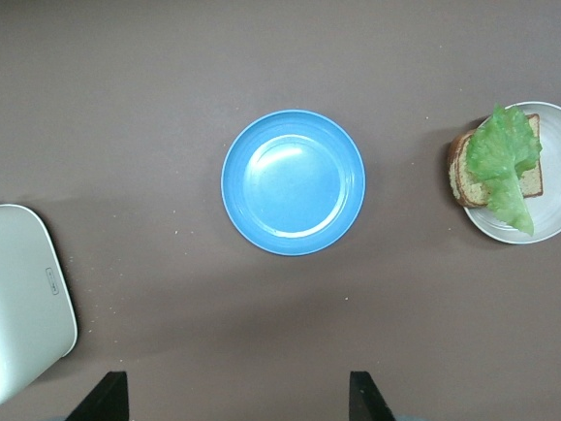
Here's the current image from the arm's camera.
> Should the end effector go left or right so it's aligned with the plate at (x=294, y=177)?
right
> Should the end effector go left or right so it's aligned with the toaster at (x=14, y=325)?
left
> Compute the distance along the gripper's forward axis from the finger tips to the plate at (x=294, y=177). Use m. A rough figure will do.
0.38 m
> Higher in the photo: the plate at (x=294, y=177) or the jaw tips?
the plate at (x=294, y=177)
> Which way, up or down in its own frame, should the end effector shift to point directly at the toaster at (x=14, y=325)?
down
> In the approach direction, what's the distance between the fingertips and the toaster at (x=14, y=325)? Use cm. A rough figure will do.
24 cm
